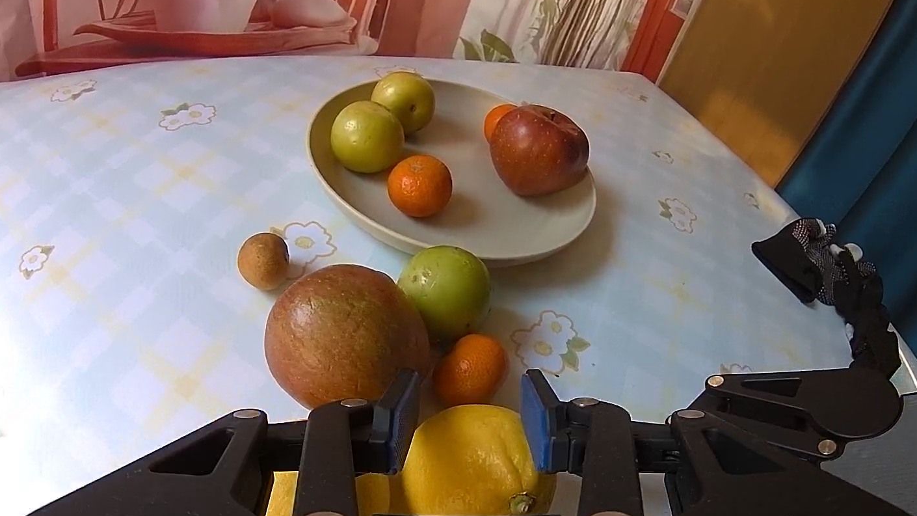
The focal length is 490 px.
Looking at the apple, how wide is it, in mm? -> It's about 65 mm across.
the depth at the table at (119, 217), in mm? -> Approximately 232 mm.
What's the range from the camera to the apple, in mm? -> I'd estimate 291 mm.
